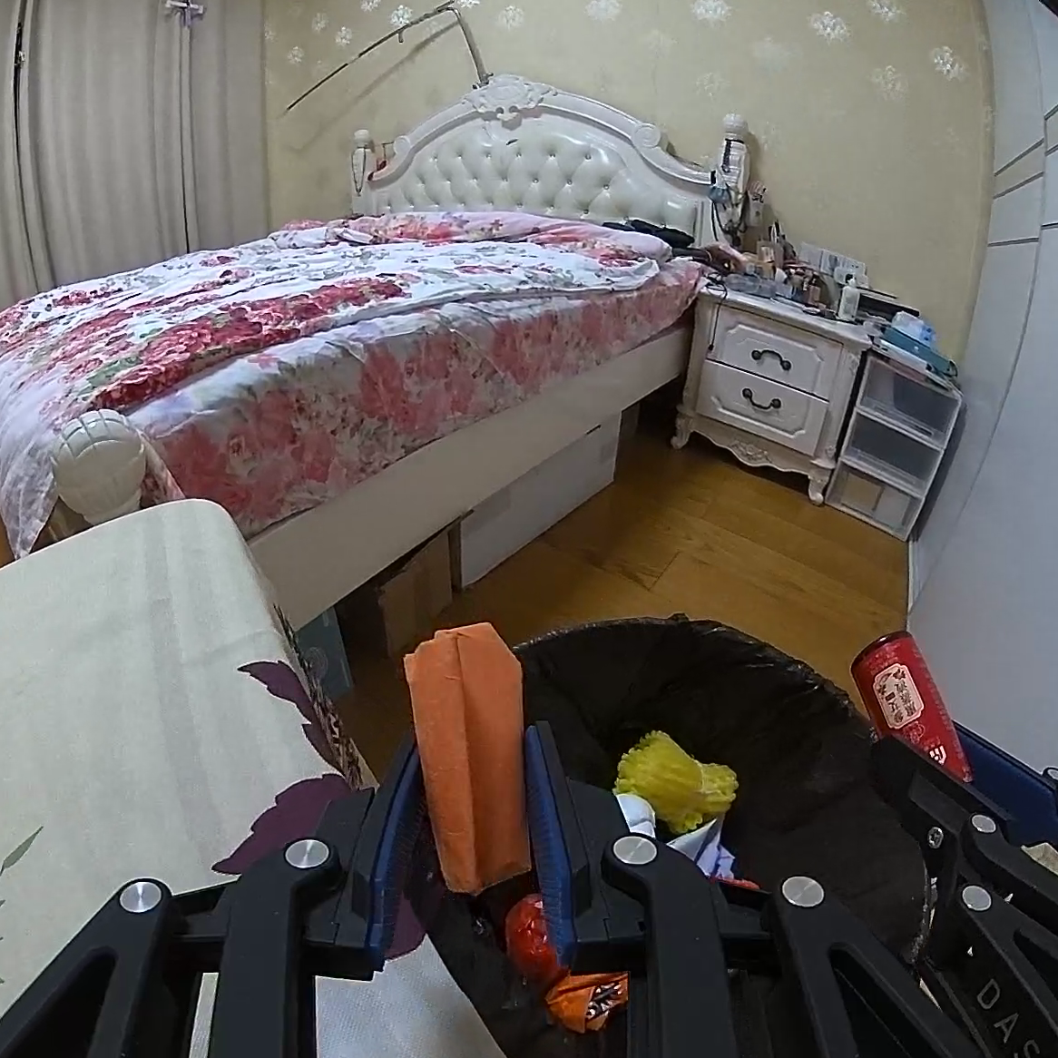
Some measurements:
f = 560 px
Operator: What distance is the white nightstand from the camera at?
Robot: It's 136.2 cm away.
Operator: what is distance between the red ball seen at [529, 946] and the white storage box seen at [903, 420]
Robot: Close to 171.1 cm.
